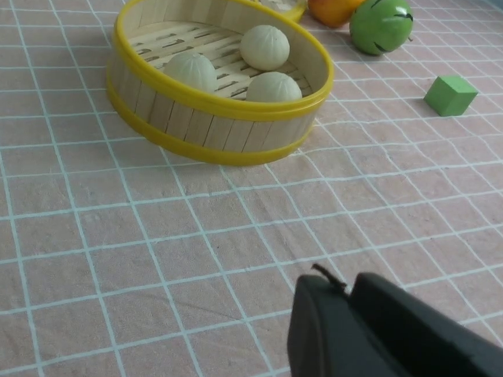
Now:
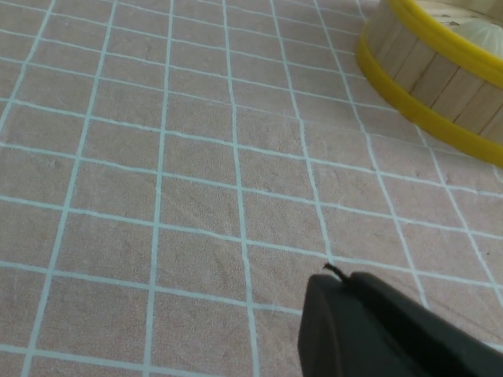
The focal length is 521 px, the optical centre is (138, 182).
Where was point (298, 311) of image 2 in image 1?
[78, 354]
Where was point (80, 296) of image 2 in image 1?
out of view
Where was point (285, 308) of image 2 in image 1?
[67, 356]
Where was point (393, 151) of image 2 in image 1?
[142, 178]
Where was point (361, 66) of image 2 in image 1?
[109, 104]
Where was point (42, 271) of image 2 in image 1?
out of view
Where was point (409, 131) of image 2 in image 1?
[153, 156]
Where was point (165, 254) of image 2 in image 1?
out of view
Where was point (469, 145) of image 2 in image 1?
[196, 158]
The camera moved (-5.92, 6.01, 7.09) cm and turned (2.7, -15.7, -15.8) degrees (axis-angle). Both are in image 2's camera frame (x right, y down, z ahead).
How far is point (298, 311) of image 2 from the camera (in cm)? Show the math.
Match in image 1: (78, 354)
Lens distortion: small
Without the rotation = (78, 354) rotated by (-2.7, 15.7, 15.8) degrees = (171, 377)
Shift in x = 171 − 298 = -127 px
Pixels from centre = 171 − 138 = 33 px
Depth = (focal length × move right − pixels from centre × move ahead) ÷ shift = (521 × (-5.92) − 33 × 7.09) ÷ (-127) = (-3084.32 − 233.97) ÷ (-127) = -3318.29 ÷ (-127) = 26.1 cm
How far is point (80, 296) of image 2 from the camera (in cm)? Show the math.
Match in image 1: out of view, so can't triangulate
Estimated depth ≈ 24.6 cm
